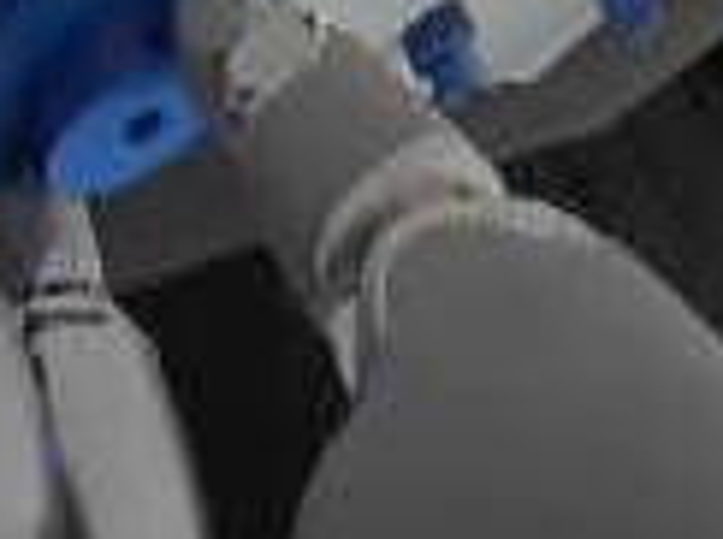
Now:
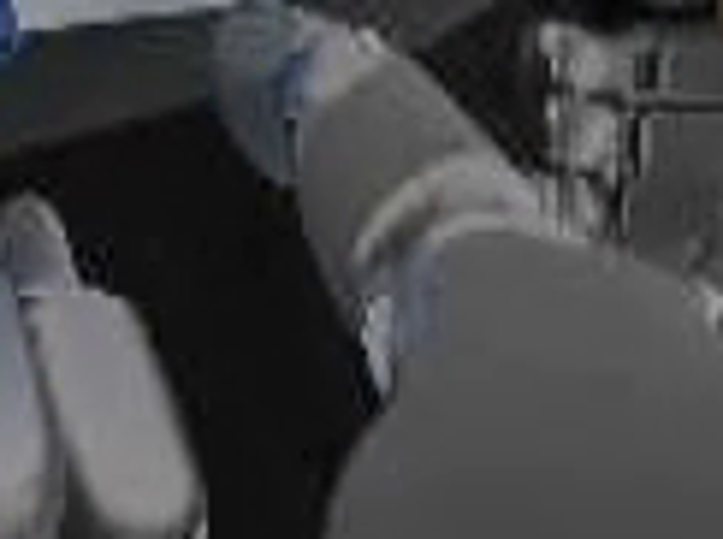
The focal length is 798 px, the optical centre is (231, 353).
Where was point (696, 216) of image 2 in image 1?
out of view
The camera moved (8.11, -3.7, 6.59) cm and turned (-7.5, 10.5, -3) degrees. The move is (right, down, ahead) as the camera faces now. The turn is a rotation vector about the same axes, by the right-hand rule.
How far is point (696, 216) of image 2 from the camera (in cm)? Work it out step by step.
Match in image 1: out of view, so can't triangulate
Depth by eye ~ 24.7 cm
